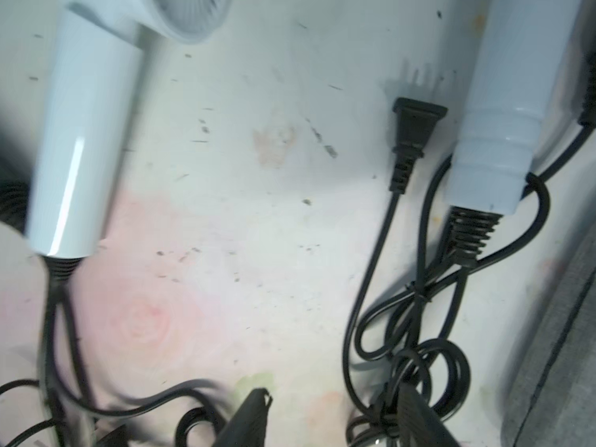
Suppose the robot is aiming for the black plug at column 418, row 116 but is positioned above the white hammer-shaped blow dryer at column 96, row 68 by mistake. To fix this, should it move right or left? Answer: Right
If horizontal pixel positions are counted from the image's right edge, is the black plug at column 418, row 116's value larger or smaller than the gripper's? Answer: Smaller
Without any mirroring error, which side of the gripper does the white hammer-shaped blow dryer at column 96, row 68 show up on in the camera image, right or left? Answer: Left
